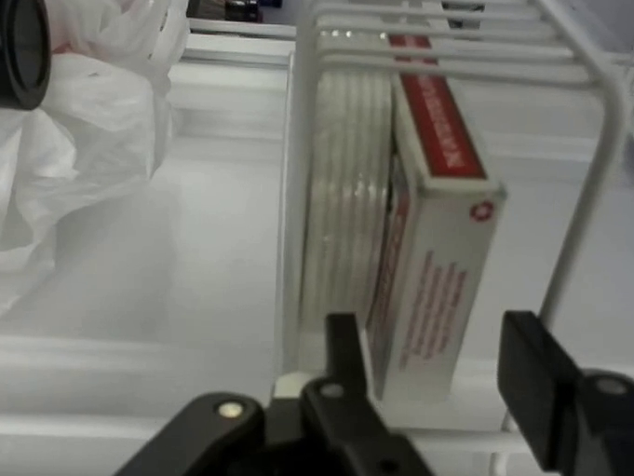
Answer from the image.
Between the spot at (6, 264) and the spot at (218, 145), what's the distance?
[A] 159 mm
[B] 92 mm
A

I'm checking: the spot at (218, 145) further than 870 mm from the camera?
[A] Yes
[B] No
B

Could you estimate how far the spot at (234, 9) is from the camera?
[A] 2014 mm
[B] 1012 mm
B

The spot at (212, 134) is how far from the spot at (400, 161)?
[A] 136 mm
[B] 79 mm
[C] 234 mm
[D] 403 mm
C

